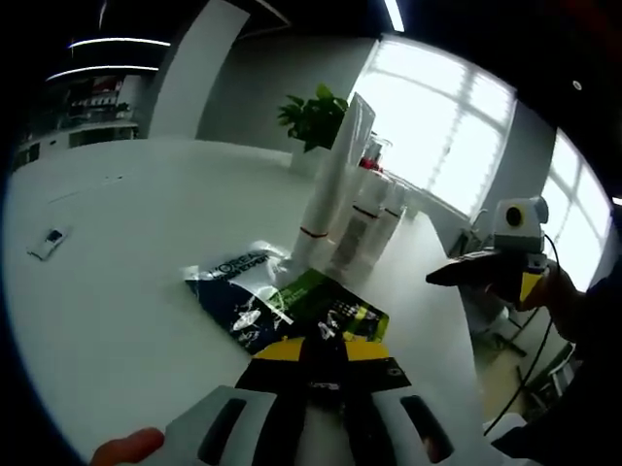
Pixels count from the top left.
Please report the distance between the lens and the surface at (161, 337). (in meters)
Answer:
0.09
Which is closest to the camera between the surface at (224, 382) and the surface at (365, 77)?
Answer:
surface at (224, 382)
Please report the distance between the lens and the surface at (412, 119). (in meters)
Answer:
1.67
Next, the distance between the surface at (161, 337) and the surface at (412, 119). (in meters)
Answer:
2.32
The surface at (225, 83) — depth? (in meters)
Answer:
1.84
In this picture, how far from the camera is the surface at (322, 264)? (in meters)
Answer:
0.23
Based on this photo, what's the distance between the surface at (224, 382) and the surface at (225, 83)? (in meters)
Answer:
3.03
